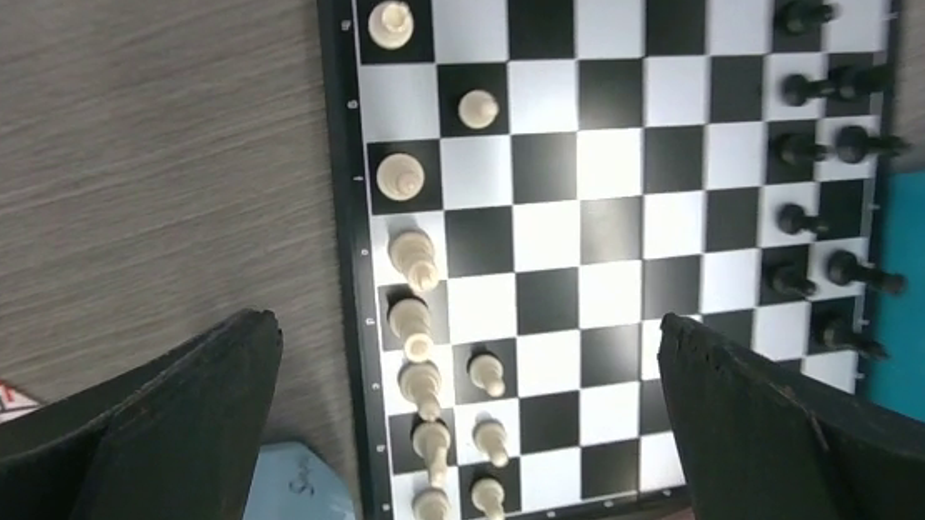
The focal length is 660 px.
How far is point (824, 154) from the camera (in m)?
0.30
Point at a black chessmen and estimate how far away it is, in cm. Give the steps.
Position in the image: (845, 269)
Edge pixels: (827, 261), (900, 293)
Span in pixels = √((900 - 827)² + (293 - 261)²) = 80 px
True span ≈ 3.8 cm
Distance = focal length × true span / span in pixels = 660 × 3.8 / 80 = 31.4 cm
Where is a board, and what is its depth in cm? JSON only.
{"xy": [620, 190], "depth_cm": 30.7}
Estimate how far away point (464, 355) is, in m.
0.31
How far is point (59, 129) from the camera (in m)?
0.27
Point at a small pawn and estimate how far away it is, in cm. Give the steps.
Position in the image: (487, 494)
Edge pixels: (478, 480), (504, 519)
Span in pixels = √((504 - 478)² + (519 - 480)²) = 47 px
True span ≈ 2.2 cm
Distance = focal length × true span / span in pixels = 660 × 2.2 / 47 = 30.9 cm
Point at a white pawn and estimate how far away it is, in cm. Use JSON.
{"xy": [432, 507], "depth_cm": 31.0}
